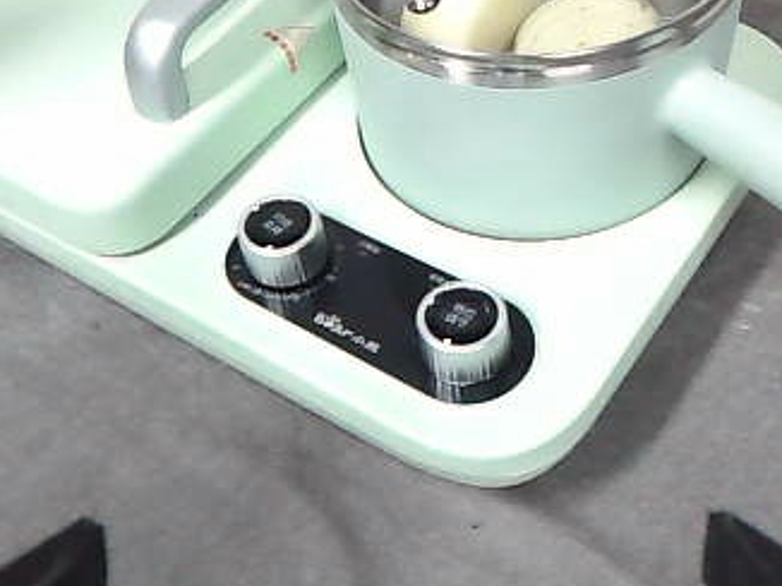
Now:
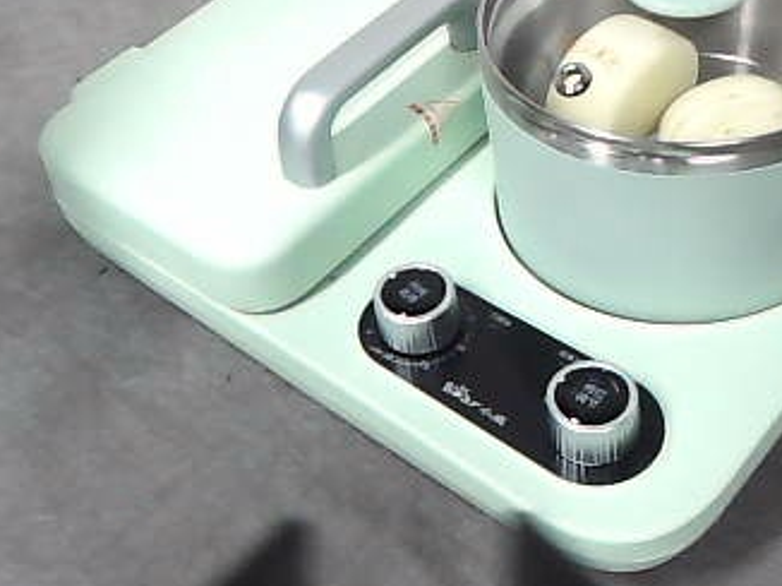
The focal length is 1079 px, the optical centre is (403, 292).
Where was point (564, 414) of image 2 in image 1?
[436, 336]
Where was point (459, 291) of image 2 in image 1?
[325, 220]
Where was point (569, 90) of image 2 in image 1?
[420, 6]
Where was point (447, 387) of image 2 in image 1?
[318, 318]
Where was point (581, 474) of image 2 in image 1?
[456, 394]
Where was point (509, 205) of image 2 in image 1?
[372, 129]
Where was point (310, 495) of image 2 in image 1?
[188, 438]
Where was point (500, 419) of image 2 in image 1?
[372, 346]
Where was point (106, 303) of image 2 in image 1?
out of view
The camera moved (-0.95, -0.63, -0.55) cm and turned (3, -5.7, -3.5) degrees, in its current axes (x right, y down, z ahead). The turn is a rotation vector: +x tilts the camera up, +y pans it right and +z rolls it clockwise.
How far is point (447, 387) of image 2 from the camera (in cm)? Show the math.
In image 1: (318, 318)
Lens distortion: small
With the camera's turn undone = (318, 318) rotated by (-3, 5.7, 3.5) degrees = (422, 373)
Parallax in x = 422 − 447 = -25 px
Pixels from centre = 422 − 403 = 19 px
Depth = (focal length × move right − pixels from centre × move ahead) ÷ parallax = (1079 × (-0.95) − 19 × (-0.55)) ÷ (-25) = (-1025.05 − (-10.45)) ÷ (-25) = -1014.6 ÷ (-25) = 40.6 cm
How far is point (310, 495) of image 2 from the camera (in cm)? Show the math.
In image 1: (188, 438)
Lens distortion: small
With the camera's turn undone = (188, 438) rotated by (-3, 5.7, 3.5) degrees = (286, 483)
Parallax in x = 286 − 310 = -24 px
Pixels from centre = 286 − 403 = -117 px
Depth = (focal length × move right − pixels from centre × move ahead) ÷ parallax = (1079 × (-0.95) − (-117) × (-0.55)) ÷ (-24) = (-1025.05 − 64.35) ÷ (-24) = -1089.4 ÷ (-24) = 45.4 cm
